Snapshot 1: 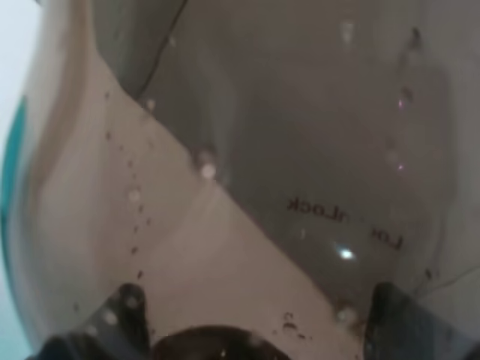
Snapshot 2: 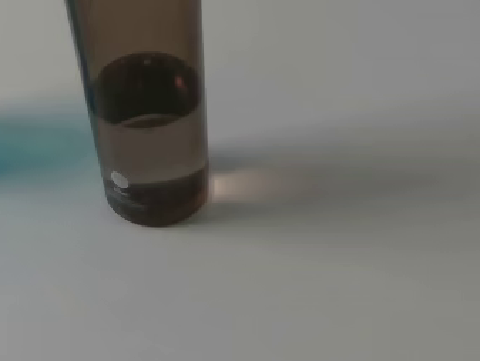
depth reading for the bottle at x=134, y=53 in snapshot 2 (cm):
38.0
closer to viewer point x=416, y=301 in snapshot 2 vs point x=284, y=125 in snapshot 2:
point x=416, y=301 in snapshot 2
